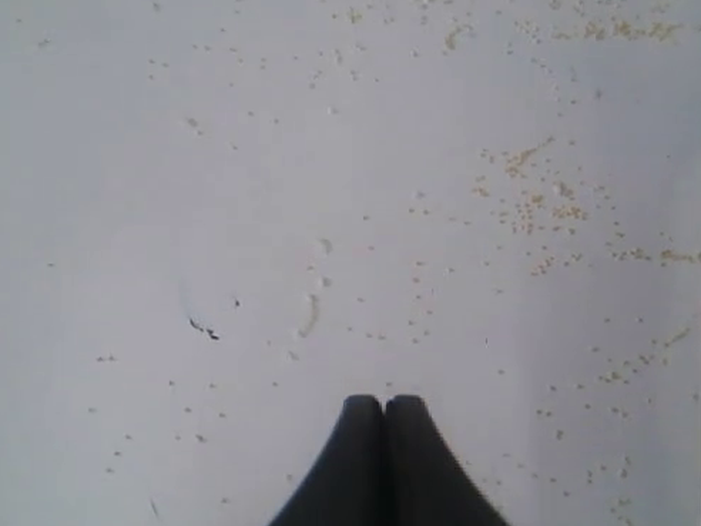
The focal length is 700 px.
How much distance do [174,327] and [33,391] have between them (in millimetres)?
59

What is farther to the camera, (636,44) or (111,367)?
(636,44)

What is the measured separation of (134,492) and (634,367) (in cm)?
20.4

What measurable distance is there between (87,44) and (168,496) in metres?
0.198

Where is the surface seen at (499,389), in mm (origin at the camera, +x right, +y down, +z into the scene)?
(60, 51, 282)

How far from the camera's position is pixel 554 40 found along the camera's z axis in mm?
315

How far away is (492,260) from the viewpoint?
11.58 inches

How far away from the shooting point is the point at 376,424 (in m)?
0.104

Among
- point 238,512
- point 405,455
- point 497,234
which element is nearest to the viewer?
point 405,455

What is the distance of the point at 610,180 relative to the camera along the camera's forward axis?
0.301 meters

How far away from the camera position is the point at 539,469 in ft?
0.903

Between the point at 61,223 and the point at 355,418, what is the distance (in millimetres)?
232

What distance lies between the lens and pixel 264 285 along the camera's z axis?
0.962 ft

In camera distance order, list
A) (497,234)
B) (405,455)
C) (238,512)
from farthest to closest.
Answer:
(497,234)
(238,512)
(405,455)

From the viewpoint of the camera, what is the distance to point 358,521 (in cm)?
7.9

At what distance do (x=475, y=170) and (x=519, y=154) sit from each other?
0.82 inches

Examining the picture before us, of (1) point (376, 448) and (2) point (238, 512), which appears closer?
(1) point (376, 448)

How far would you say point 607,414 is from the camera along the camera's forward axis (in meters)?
0.279

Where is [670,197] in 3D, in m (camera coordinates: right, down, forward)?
(0.137, -0.028, 0.298)

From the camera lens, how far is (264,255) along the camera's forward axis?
0.296m

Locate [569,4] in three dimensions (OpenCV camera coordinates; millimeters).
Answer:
(99, -117, 318)

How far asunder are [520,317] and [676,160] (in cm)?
9.8

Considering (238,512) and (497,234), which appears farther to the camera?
(497,234)
